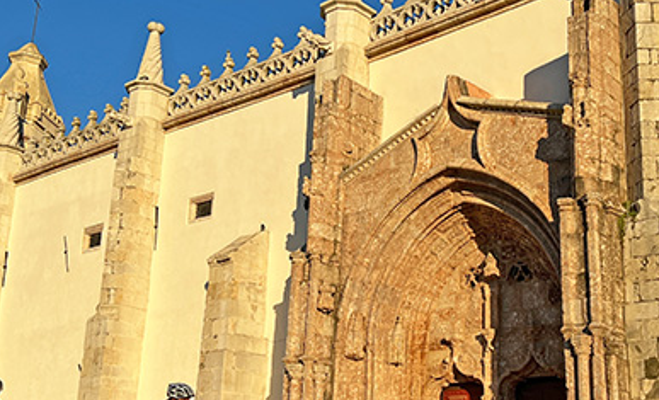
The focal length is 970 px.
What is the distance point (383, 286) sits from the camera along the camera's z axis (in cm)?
1542

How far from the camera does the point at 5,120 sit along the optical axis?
89.8 feet

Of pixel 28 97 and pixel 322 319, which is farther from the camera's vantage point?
pixel 28 97

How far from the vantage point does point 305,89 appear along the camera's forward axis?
62.6ft

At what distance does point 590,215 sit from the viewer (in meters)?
12.1

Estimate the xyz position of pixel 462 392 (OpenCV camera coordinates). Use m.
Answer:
(2.13, 3.09, 15.49)

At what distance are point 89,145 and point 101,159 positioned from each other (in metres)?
0.51

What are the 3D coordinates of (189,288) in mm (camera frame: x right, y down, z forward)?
(-2789, 1785, 19967)

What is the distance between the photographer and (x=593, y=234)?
12.0 metres

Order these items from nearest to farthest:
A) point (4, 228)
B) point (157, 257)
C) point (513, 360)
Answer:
point (513, 360) → point (157, 257) → point (4, 228)

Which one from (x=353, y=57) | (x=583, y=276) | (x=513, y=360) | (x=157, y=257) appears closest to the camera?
(x=583, y=276)

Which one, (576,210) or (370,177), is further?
(370,177)

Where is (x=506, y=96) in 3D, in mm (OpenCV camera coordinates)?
(2851, -1675, 15467)

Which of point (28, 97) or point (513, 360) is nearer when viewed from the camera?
point (513, 360)

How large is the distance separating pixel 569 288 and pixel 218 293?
7.86 m

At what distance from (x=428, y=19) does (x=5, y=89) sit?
18278 mm

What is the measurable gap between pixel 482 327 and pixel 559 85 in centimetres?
395

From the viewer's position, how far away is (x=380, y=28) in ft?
58.9

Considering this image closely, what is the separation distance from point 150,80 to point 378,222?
854 centimetres

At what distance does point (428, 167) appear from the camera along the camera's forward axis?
1493 cm

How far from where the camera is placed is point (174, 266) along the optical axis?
20588 millimetres

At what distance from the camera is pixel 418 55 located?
17196 millimetres

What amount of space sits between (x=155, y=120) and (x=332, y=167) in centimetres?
688
